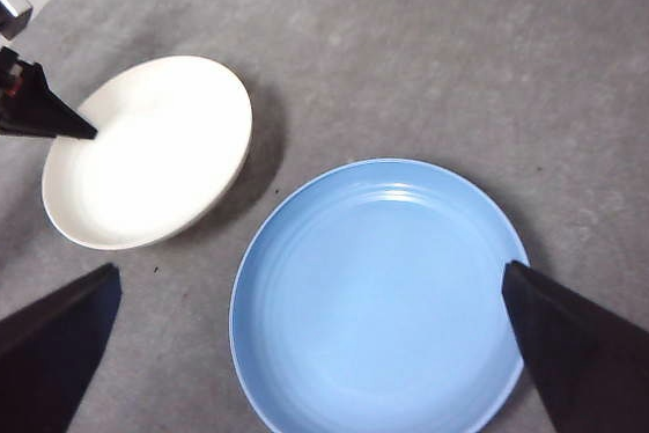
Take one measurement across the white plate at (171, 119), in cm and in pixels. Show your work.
True span: about 19.5 cm
Edges: (65, 236), (231, 70)
Apparent span = sqrt((231 - 65)^2 + (236 - 70)^2) = 235 px
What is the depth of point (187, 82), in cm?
50.3
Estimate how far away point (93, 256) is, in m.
0.472
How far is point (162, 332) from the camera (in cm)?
40.3
